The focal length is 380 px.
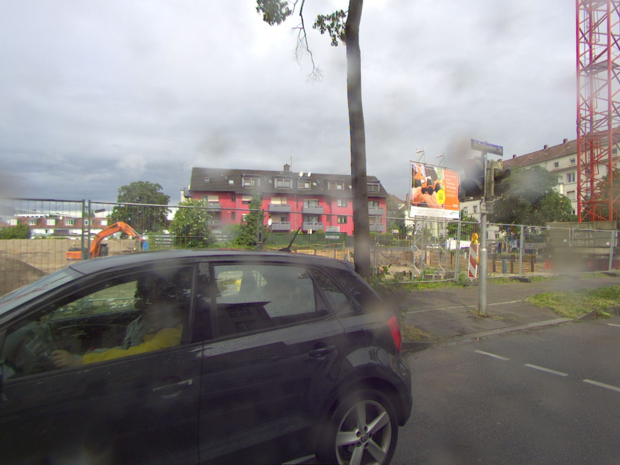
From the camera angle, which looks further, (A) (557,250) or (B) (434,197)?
(A) (557,250)

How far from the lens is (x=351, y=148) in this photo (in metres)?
6.26

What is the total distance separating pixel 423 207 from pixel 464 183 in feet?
24.0

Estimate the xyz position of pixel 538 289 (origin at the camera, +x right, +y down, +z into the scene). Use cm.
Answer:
(663, 158, 1111)

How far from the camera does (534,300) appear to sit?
9121 mm

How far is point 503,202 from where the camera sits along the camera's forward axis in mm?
46513

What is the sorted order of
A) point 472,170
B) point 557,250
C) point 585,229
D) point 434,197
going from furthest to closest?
point 557,250 > point 585,229 > point 434,197 > point 472,170

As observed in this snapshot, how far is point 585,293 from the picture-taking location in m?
9.54

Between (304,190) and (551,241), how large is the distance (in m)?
42.7

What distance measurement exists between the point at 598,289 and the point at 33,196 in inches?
540

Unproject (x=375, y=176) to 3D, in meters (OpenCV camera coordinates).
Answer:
(12.60, -10.35, 73.49)

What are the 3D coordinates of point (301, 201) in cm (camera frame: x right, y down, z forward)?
(-145, -518, 6542)

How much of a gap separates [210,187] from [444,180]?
50180 mm

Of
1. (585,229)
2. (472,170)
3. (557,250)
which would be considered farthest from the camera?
(557,250)

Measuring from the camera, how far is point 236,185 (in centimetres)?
6143

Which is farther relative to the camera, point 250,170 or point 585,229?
point 250,170

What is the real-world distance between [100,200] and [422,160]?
11795 mm

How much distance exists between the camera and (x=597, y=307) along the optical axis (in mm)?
8552

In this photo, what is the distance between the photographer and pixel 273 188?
204ft

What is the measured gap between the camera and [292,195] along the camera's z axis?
64080 millimetres

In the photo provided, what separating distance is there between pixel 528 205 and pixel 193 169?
49430 millimetres

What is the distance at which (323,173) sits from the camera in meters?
71.3
